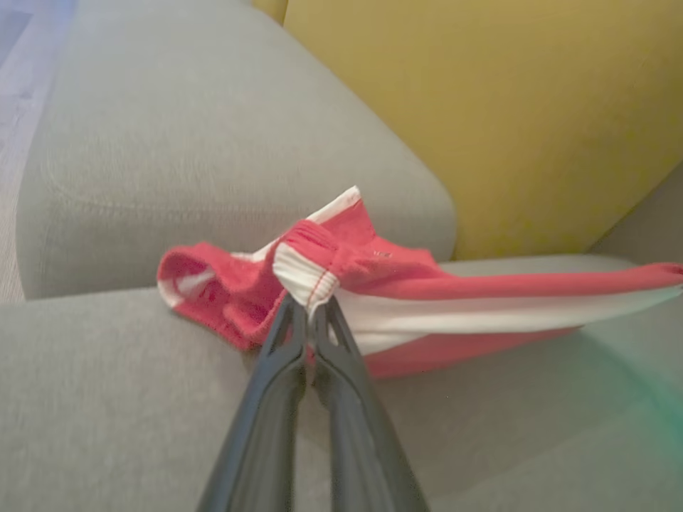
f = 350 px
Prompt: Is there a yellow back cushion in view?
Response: yes

